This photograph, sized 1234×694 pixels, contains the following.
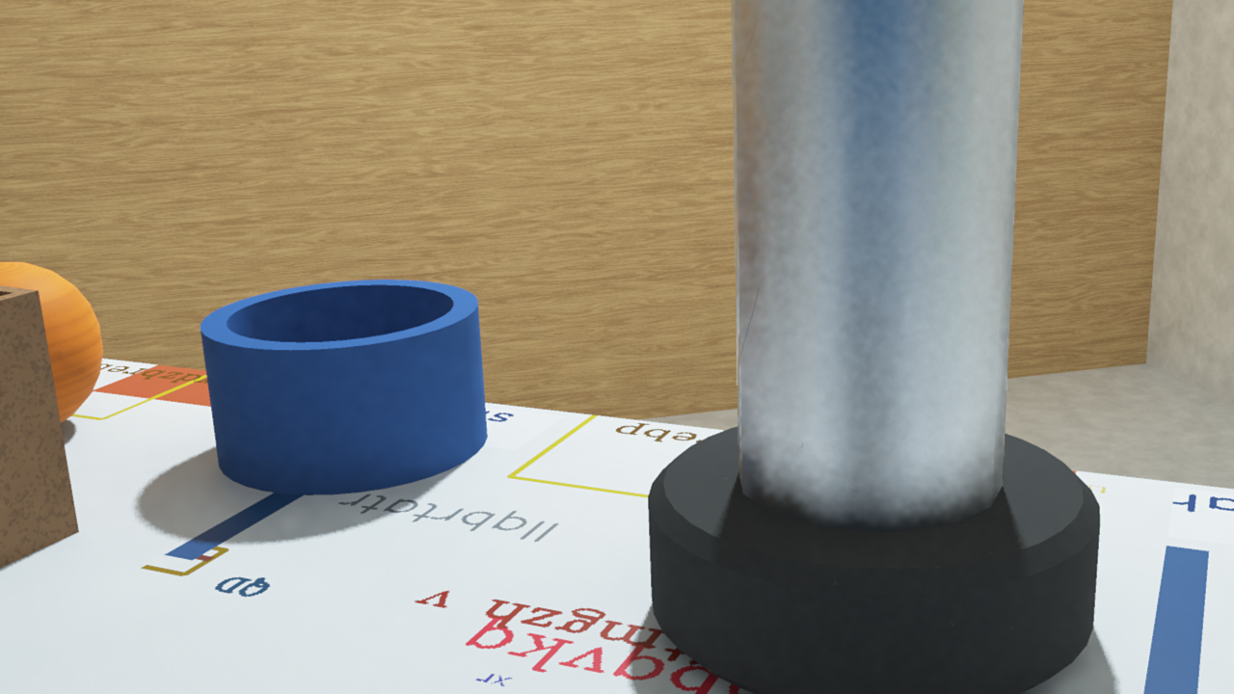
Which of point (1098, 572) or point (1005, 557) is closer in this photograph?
point (1005, 557)

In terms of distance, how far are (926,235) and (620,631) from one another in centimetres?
12.4

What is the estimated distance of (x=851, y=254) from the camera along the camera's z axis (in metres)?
0.276

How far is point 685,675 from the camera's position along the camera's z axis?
30.3cm

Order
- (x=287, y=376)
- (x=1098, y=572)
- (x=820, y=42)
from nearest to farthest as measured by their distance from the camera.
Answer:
(x=820, y=42) → (x=1098, y=572) → (x=287, y=376)

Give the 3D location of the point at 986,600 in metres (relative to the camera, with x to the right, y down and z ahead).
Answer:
(0.077, 0.053, 0.274)

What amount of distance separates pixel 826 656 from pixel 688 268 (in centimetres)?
298.1

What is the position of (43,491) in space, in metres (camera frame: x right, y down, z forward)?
(-0.167, 0.042, 0.385)

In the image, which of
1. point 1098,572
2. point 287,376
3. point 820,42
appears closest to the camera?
point 820,42

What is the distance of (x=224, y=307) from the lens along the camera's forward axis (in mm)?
460

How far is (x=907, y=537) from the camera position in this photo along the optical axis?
0.944 ft

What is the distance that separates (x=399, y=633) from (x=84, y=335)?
0.698 ft

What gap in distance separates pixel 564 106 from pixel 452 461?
2.708 metres

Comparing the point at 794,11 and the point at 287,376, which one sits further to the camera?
the point at 287,376

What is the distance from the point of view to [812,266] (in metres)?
0.280

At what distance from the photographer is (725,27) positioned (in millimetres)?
3106

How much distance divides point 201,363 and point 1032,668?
2.964 metres

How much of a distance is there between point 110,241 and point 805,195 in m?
2.916

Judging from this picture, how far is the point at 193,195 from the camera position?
9.684 feet

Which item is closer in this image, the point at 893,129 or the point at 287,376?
the point at 893,129

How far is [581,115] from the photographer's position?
308.9cm

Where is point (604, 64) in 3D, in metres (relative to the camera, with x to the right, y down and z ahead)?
(-0.028, -0.658, 3.069)

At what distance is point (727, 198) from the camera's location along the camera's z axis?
321.8cm
